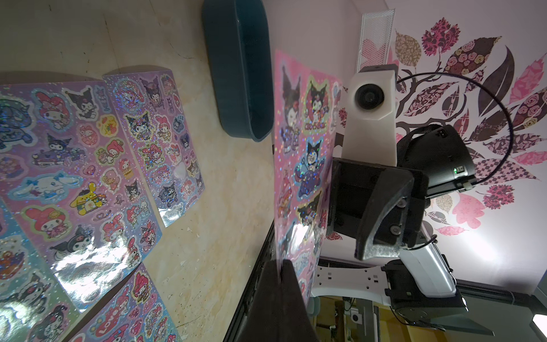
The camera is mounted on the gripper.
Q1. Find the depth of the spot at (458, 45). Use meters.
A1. 0.530 metres.

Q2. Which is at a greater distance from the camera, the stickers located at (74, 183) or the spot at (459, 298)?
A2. The spot at (459, 298).

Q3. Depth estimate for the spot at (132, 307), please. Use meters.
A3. 0.202 metres.

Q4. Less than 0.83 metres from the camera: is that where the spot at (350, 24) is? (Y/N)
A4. Y.

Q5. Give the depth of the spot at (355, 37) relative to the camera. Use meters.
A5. 0.582 metres.

